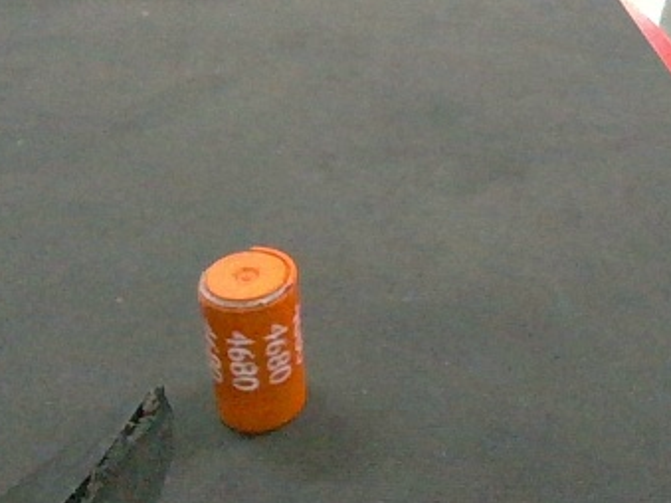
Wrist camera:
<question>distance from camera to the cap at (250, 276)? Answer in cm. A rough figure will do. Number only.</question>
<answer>36</answer>
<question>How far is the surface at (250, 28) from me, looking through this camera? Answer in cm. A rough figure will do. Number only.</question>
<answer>88</answer>
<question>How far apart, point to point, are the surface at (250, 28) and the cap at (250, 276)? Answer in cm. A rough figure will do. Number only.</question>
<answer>58</answer>
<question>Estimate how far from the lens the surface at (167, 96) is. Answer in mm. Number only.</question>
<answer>738</answer>
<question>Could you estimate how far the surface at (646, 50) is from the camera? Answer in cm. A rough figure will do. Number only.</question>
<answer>82</answer>
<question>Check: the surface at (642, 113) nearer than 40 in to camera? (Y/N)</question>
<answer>Y</answer>
